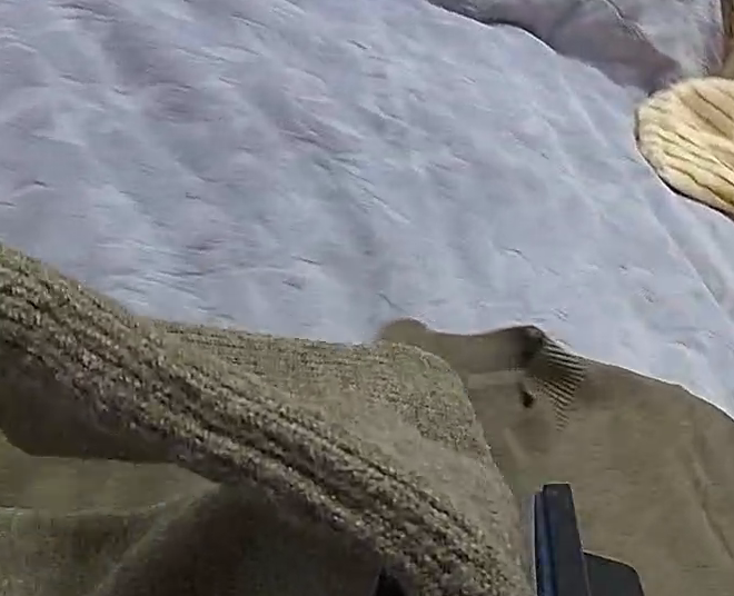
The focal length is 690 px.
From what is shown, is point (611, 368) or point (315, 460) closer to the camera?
point (315, 460)

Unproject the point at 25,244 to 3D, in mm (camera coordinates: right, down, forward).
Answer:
(-142, -23, 256)

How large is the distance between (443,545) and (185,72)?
33.2cm

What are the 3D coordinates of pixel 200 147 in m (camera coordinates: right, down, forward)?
(-0.084, -0.073, 0.326)

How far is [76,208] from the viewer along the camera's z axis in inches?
10.85

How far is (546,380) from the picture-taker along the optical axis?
308 millimetres

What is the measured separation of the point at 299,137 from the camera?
0.357 m

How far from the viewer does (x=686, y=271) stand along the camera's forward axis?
0.435 m

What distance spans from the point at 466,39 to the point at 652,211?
0.203m

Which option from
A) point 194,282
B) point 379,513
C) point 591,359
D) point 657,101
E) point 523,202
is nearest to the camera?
point 379,513

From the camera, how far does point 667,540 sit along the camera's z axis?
277 millimetres

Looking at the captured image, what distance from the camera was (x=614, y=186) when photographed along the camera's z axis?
46.5cm

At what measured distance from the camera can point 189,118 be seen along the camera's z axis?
33.4 cm

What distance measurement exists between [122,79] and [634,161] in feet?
1.285

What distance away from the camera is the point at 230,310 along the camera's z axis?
0.919 feet

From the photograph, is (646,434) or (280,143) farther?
(280,143)

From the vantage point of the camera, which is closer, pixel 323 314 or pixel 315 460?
pixel 315 460

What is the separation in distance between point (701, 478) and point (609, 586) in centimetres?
26.1

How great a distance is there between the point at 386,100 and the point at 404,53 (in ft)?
0.231

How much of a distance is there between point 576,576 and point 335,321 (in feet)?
0.700

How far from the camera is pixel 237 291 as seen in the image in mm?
286

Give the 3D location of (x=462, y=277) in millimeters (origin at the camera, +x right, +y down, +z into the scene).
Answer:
(48, -10, 343)

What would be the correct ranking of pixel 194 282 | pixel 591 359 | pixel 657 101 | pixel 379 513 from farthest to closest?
pixel 657 101
pixel 591 359
pixel 194 282
pixel 379 513
